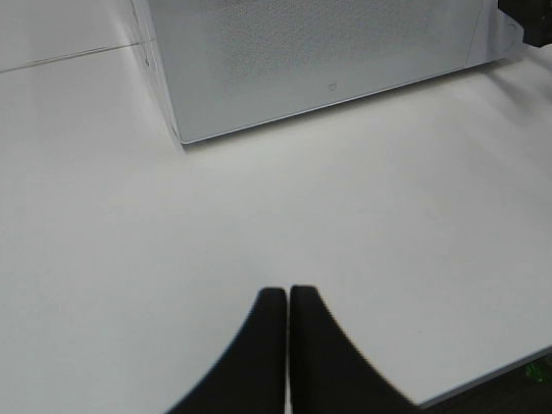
I'd like the distance from the camera to the spot at pixel (136, 382). [cm]
=> Approximately 37.2 cm.
What's the camera depth reading for the spot at pixel (249, 106) in cm?
=> Approximately 51.8 cm.
Please estimate how far the spot at pixel (136, 382) lies from the spot at pixel (229, 143). [cm]
=> Approximately 26.4 cm.
I need the actual distance from the spot at pixel (418, 41) to the spot at pixel (364, 78), not the on-screen one. [cm]
=> Approximately 6.9 cm.
Using depth, how far is the spot at pixel (188, 182) from the spot at pixel (249, 106) in cm?
=> Approximately 10.0 cm.
Depth of the spot at pixel (418, 41) from the viewer in cm?
=> Approximately 54.0 cm.
does the spot at pixel (183, 143) sit further than 30 cm away from the lens
Yes or no?
=> Yes.
